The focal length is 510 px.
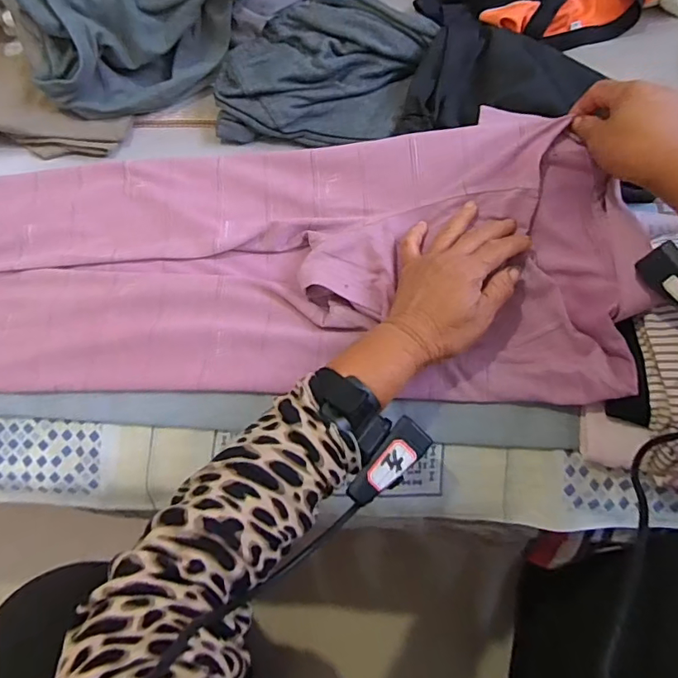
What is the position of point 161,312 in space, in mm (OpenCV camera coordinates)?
(-165, -28, 476)

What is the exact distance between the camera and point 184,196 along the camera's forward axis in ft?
1.693

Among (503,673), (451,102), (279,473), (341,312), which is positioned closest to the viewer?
(279,473)

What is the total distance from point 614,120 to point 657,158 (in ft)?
0.171

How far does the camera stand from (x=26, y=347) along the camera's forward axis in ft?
1.553

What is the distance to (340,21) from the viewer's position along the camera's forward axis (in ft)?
1.696

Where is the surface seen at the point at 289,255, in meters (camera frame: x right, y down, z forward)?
(-0.048, -0.085, 0.497)

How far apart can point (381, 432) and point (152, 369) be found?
0.717ft

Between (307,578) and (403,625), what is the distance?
2.009 ft

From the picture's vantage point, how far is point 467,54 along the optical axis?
1.693 ft

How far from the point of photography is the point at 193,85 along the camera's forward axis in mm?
563

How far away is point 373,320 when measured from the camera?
45.2 centimetres

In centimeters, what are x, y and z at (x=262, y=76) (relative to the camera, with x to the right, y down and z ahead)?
(-8.2, -28.3, 51.5)

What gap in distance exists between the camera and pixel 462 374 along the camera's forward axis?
0.440 m

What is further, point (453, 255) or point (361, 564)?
point (361, 564)

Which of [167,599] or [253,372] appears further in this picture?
[253,372]

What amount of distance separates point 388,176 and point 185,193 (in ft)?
0.692

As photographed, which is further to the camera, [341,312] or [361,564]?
[361,564]

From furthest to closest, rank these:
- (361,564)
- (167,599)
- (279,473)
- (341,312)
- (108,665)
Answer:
1. (361,564)
2. (341,312)
3. (279,473)
4. (167,599)
5. (108,665)

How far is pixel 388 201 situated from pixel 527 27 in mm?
288

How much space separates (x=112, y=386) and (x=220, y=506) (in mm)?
207

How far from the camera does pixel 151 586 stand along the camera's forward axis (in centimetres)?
28.2

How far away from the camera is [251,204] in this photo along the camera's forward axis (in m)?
0.511
